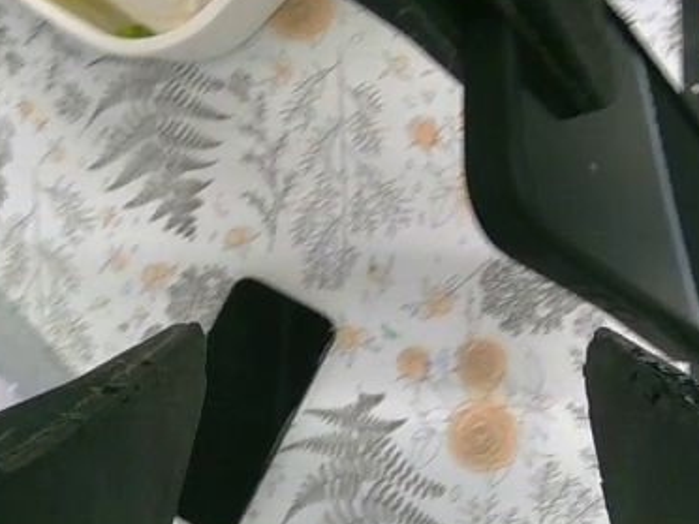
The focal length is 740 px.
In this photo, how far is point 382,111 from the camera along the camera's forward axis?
453 millimetres

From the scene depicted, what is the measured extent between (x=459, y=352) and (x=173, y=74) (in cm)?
25.9

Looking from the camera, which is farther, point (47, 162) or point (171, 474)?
point (47, 162)

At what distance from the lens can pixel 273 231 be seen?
459 mm

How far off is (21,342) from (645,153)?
0.407 meters

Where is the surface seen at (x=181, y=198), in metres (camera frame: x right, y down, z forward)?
(-0.107, -0.041, 0.476)

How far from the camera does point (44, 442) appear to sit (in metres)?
0.089

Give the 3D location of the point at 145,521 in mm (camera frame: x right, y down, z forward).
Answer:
(-32, 40, 117)

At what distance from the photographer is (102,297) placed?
479 millimetres

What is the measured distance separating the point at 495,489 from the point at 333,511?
0.311 feet

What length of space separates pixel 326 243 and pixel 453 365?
0.107 meters

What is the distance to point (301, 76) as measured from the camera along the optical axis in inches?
18.42

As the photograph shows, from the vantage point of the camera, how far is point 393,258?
0.440 meters

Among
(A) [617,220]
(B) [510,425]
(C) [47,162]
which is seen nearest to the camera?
(A) [617,220]

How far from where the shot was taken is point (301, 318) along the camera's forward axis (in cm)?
44.2

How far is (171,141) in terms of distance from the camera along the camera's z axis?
1.582ft

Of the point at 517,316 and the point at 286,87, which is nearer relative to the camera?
the point at 517,316

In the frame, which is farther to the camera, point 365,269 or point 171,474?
point 365,269

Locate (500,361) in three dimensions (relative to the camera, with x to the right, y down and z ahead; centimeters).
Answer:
(8.8, 5.7, 41.9)

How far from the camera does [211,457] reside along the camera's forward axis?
44.3cm

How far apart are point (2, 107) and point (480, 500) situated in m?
0.406

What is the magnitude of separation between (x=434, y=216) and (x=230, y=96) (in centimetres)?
15.6

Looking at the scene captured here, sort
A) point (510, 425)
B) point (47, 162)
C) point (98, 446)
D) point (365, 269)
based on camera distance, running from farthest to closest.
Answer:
1. point (47, 162)
2. point (365, 269)
3. point (510, 425)
4. point (98, 446)
